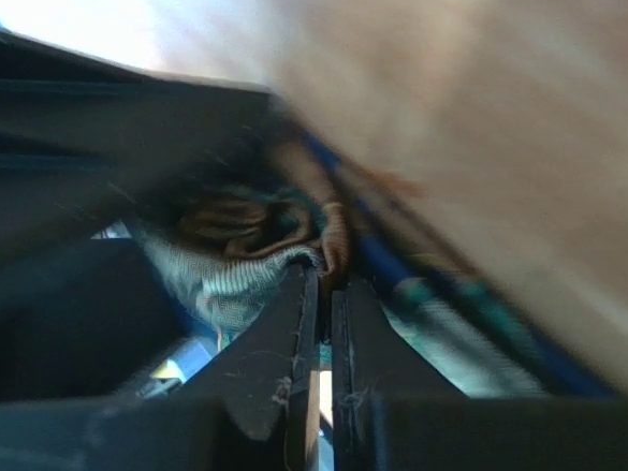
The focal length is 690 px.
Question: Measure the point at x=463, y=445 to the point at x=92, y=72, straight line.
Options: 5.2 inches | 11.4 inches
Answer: 5.2 inches

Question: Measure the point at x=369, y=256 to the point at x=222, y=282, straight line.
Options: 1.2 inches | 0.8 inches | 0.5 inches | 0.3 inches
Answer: 1.2 inches

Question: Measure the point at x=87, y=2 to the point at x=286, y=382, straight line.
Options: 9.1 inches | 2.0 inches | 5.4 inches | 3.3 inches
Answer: 9.1 inches

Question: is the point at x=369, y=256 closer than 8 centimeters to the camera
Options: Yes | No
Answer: No

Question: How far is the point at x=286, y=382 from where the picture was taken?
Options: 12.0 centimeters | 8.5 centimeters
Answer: 8.5 centimeters

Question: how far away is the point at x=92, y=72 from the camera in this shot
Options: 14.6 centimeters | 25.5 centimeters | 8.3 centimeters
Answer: 14.6 centimeters

